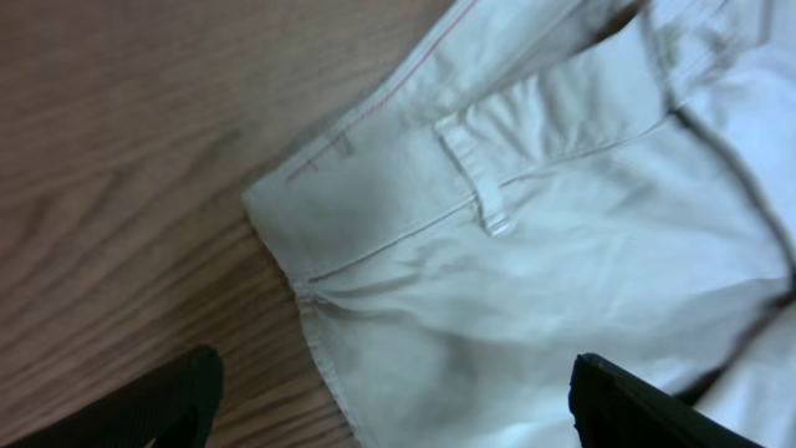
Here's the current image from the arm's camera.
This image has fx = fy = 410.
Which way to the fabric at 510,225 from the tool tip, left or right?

right

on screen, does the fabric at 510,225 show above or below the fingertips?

above

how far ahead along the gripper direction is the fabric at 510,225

10.6 cm

